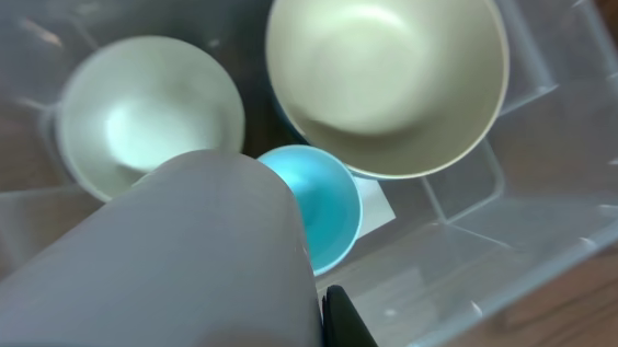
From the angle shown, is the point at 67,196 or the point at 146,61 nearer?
the point at 146,61

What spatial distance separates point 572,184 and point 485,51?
199 millimetres

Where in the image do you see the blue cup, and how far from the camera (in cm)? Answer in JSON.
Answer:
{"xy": [323, 204], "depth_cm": 22.5}

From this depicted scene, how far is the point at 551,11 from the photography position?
0.756 feet

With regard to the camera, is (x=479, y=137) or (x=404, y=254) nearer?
(x=479, y=137)

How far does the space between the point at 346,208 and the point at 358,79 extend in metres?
0.14

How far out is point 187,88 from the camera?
27.4 centimetres

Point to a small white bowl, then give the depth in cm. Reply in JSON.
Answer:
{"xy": [149, 111], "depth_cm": 27.8}

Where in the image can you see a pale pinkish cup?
(175,276)

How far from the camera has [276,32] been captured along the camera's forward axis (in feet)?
0.76

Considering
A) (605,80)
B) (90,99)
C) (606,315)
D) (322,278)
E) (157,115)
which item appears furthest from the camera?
(606,315)

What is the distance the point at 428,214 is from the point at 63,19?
36.6 centimetres

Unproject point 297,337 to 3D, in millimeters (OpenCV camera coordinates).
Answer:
(-2, 31, 66)

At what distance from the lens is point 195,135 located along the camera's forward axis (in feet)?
0.92

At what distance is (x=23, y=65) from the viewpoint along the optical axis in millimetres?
297

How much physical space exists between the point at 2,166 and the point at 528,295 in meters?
0.48

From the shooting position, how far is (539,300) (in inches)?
13.40

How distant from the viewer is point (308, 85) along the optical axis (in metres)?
0.29

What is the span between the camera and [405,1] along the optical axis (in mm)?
277

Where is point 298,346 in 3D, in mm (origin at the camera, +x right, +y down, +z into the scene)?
(-2, 32, 64)
